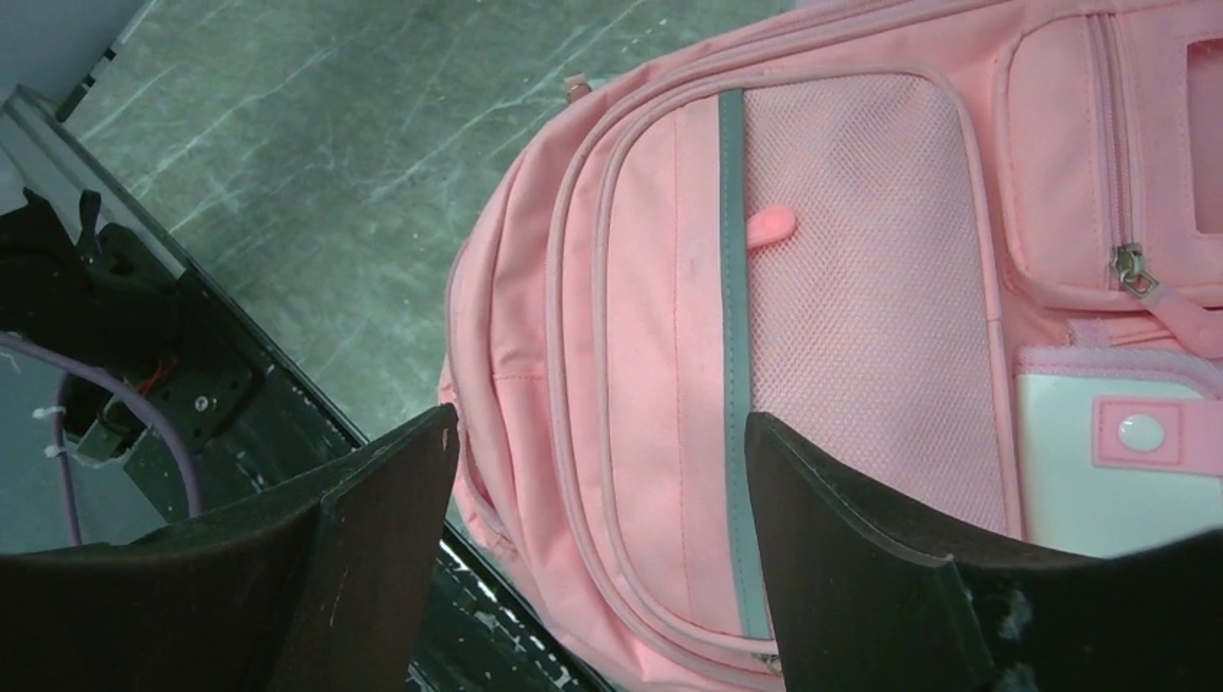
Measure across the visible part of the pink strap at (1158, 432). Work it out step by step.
Physical size ≈ 2.5 cm
Endpoints: (1157, 469), (1159, 397)
Apparent size = √((1159 - 1157)² + (469 - 397)²) = 72 px
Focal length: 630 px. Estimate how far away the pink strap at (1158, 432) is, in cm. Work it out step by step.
Distance = focal length · physical size / apparent size = 630 · 2.5 / 72 = 21.9 cm
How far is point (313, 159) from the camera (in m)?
0.45
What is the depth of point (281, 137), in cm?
45.7
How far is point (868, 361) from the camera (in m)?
0.21
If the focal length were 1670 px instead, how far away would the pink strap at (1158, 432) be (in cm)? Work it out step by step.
Distance = focal length · physical size / apparent size = 1670 · 2.5 / 72 = 58.0 cm
